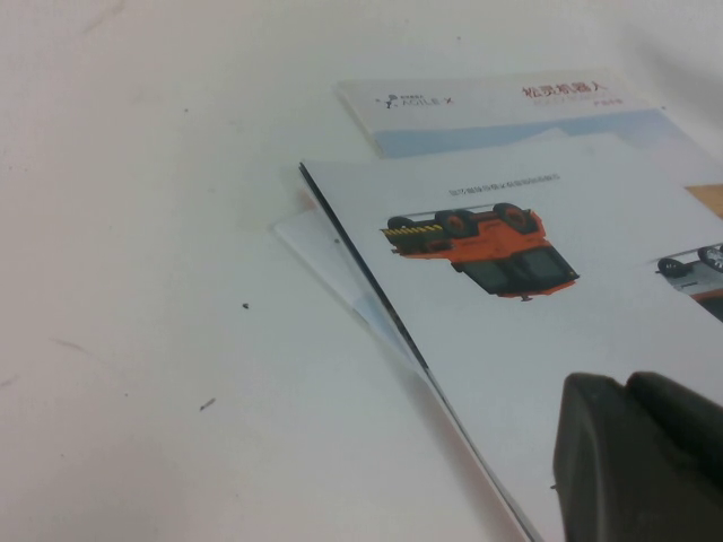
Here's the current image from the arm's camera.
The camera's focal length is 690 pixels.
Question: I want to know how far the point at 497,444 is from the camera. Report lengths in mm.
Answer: 251 mm

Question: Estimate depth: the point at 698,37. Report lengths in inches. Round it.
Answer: 22 in

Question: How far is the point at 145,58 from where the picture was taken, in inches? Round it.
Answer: 15 in

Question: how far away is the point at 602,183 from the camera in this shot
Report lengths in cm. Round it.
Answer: 38 cm

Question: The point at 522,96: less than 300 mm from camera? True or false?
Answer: false

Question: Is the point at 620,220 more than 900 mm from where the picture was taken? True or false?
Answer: false

